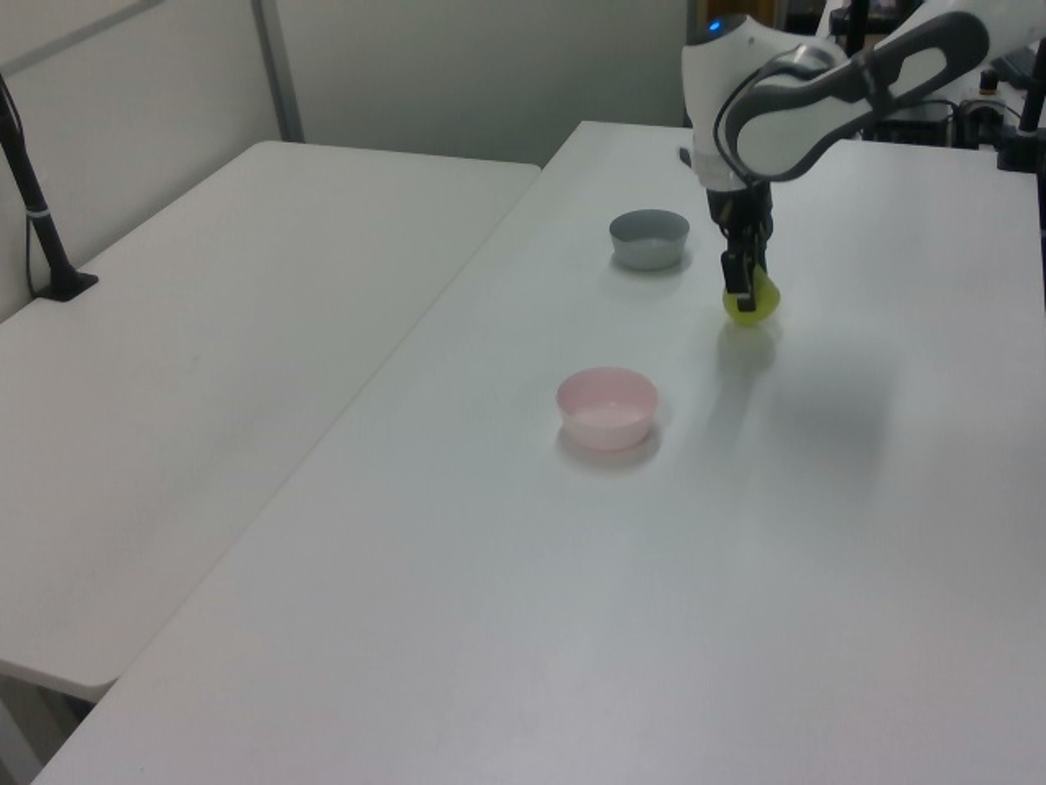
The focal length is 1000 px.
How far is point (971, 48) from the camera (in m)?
0.89
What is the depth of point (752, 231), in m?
1.22
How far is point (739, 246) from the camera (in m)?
1.20
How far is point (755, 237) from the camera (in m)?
1.21
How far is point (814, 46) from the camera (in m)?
1.05
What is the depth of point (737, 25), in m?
1.06
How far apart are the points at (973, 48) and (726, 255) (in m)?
0.37
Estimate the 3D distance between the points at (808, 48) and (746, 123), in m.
0.13
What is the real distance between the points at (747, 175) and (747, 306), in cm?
18.2
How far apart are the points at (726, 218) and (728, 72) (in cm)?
18.4
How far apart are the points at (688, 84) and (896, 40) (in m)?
0.24
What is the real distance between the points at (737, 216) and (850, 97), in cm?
25.3
